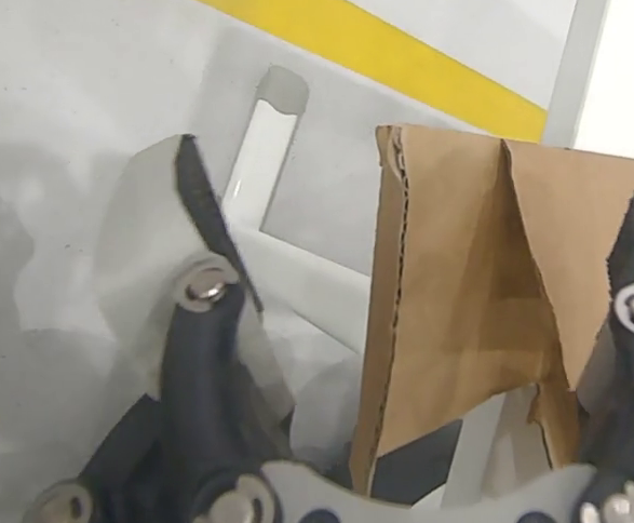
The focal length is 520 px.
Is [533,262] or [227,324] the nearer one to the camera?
[227,324]

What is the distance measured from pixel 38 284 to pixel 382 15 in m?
0.595

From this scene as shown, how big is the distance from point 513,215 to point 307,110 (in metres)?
0.660

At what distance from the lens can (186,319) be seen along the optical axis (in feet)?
0.306

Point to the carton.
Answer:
(466, 285)

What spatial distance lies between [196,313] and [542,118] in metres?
1.059

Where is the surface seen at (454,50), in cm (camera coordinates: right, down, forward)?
(23.6, -37.3, 85.7)

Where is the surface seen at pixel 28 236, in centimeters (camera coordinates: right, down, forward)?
(-31.9, -3.2, 65.1)

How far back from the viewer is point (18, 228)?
2.118ft

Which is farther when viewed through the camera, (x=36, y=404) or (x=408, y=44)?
(x=408, y=44)

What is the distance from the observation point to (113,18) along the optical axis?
2.088 feet

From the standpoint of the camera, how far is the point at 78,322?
692 millimetres

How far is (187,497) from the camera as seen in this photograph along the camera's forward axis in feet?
0.245

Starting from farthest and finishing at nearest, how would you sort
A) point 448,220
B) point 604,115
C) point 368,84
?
point 368,84
point 604,115
point 448,220

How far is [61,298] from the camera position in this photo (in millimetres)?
678

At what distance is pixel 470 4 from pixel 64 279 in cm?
75.8

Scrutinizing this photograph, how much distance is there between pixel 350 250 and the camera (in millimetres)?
841

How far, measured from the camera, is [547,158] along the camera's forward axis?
13.8 centimetres
